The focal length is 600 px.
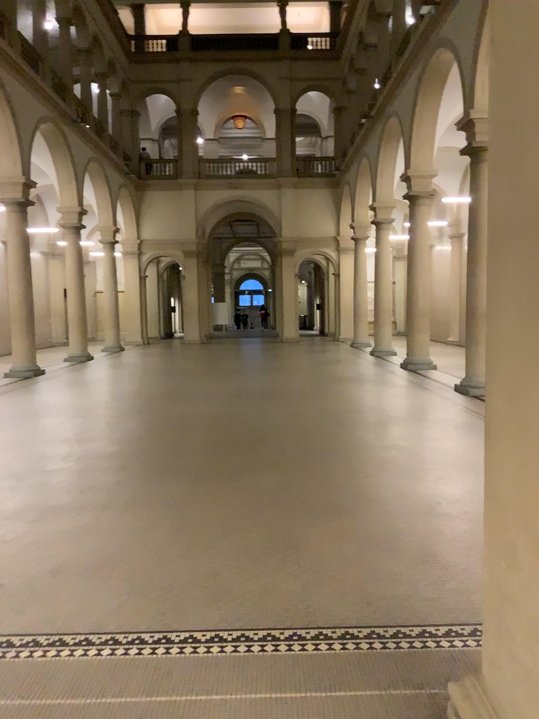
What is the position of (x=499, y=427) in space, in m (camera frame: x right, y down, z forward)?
(0.73, 0.24, 1.88)

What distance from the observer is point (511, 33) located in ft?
5.54

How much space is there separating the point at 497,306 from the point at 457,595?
1.92 m

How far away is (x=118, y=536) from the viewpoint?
13.2 feet

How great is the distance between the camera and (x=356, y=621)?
2.91 meters

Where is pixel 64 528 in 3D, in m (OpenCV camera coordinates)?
(-1.43, 1.24, 4.18)

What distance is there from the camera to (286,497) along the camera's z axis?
471 centimetres

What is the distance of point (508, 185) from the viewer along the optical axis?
1787 mm

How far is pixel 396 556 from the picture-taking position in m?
3.62

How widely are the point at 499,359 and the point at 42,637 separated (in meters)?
2.42

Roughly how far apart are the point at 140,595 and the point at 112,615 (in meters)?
0.22

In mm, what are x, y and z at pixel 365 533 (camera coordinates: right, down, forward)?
(642, 1210, 3967)

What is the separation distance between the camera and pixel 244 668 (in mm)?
2553

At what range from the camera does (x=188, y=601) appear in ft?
10.3

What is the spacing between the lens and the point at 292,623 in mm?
2891

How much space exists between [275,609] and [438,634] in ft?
2.61

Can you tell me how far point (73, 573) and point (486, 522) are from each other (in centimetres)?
253
